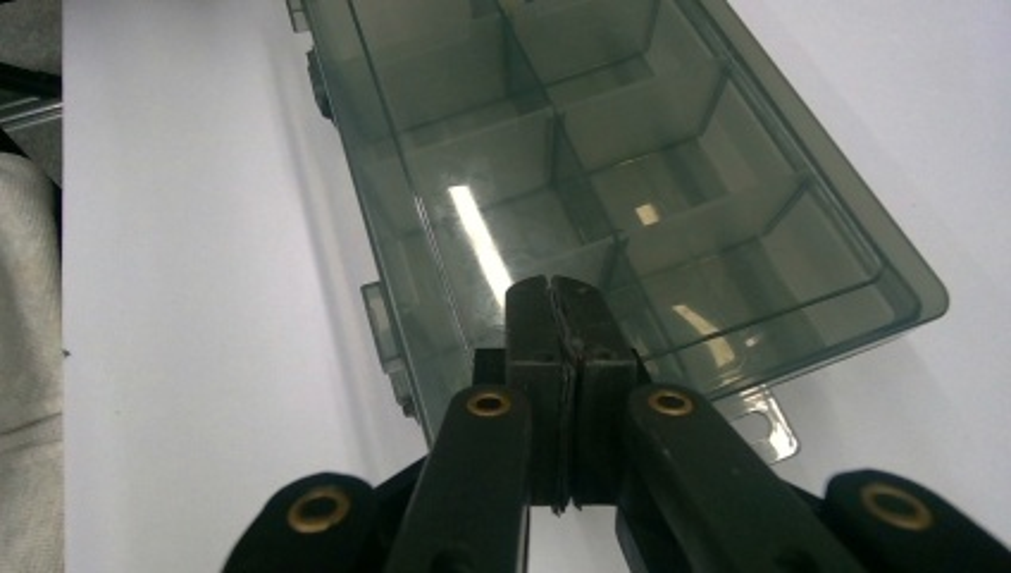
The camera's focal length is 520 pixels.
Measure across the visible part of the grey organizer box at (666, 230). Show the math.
True span ≈ 14.8 cm
Edge pixels: (368, 230), (897, 230)
Span in the image = 897 − 368 = 529 px
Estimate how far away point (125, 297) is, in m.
0.195
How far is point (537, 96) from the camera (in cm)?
21.5
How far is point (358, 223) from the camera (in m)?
0.201
